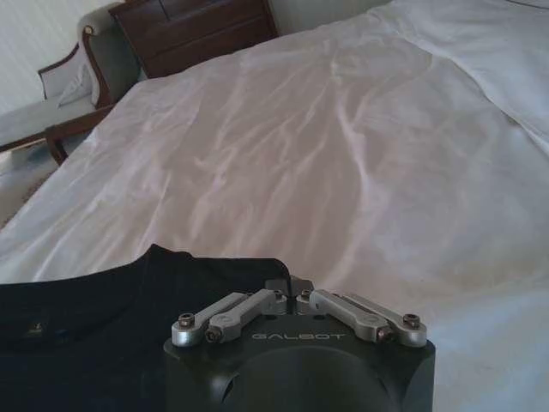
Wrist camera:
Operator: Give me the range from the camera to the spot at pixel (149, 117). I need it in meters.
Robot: 1.06 meters.
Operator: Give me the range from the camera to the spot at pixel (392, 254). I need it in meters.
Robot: 0.40 meters.
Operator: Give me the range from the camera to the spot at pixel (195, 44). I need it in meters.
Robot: 2.59 meters.
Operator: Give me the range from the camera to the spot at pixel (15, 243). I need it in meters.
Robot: 0.70 meters.
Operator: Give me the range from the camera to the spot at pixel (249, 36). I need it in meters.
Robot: 2.55 meters.
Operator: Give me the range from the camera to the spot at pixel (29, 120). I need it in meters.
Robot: 2.83 meters.
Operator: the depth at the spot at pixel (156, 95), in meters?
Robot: 1.18 meters.
